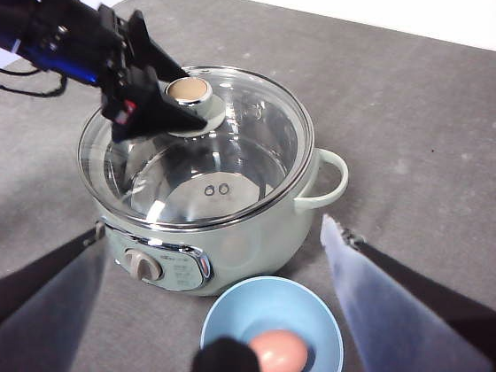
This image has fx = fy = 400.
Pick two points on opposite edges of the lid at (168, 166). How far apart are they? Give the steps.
True size ≈ 22.7 cm
Edge pixels: (98, 201), (298, 102)
Apparent size = √((298 − 98)² + (201 − 102)²) = 223 px
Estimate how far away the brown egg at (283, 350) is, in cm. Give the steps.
True size ≈ 4.7 cm
Edge pixels: (254, 350), (307, 350)
Apparent size = 307 − 254 = 53 px
Depth = focal length × true size ÷ apparent size = 400 × 4.7 ÷ 53 = 35.5 cm
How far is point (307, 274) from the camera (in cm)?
44.2
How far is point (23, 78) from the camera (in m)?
0.80
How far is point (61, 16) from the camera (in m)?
0.31
